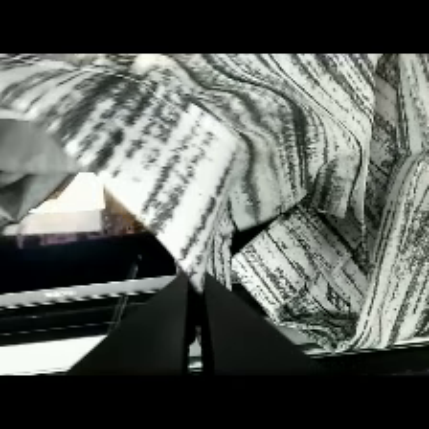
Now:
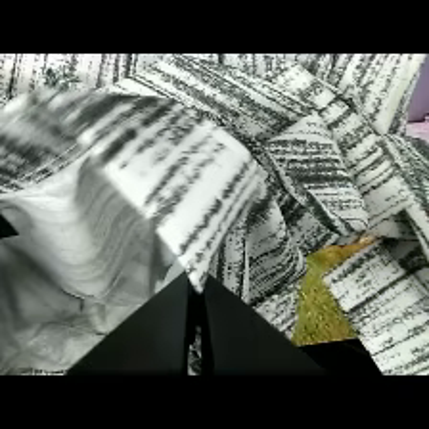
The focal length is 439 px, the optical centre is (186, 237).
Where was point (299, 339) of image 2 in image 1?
hidden
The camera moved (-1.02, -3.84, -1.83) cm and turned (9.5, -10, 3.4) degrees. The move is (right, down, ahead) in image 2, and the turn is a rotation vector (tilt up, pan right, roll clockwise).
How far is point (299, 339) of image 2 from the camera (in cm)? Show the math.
Same point in image 1: hidden, so can't triangulate
Estimated depth ≈ 35.5 cm
